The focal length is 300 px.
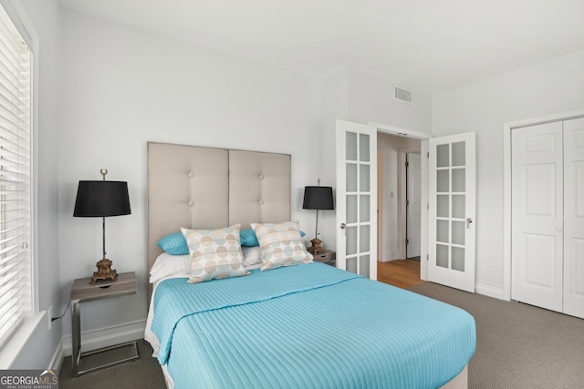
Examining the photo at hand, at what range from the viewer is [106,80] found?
250cm

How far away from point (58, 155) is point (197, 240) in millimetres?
1260

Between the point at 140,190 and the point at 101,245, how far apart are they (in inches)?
21.3

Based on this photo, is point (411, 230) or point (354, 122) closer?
point (354, 122)

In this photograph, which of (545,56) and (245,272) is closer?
(245,272)

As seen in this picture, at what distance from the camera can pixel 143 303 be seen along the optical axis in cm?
265

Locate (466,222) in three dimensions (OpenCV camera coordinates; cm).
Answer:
(231, 37, 391)

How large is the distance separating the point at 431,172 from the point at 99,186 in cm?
405

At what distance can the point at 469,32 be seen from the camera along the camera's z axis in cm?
268

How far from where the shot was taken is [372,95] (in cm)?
365

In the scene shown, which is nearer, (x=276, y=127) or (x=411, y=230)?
(x=276, y=127)

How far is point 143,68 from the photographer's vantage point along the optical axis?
266 cm

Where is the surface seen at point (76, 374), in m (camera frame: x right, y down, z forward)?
(-1.50, 1.26, 2.05)

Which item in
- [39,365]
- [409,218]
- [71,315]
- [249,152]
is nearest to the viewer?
[39,365]

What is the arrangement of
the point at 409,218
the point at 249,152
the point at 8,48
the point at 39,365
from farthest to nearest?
1. the point at 409,218
2. the point at 249,152
3. the point at 39,365
4. the point at 8,48

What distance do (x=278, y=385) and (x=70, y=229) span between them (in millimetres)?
2173

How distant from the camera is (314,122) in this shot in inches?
147

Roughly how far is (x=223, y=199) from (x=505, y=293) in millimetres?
3558

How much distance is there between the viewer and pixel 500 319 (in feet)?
10.1

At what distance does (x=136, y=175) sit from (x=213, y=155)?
701 mm

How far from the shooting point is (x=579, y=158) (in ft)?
10.1

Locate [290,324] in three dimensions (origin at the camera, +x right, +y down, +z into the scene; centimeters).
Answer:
(-1, 69, 156)

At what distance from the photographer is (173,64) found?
280 cm
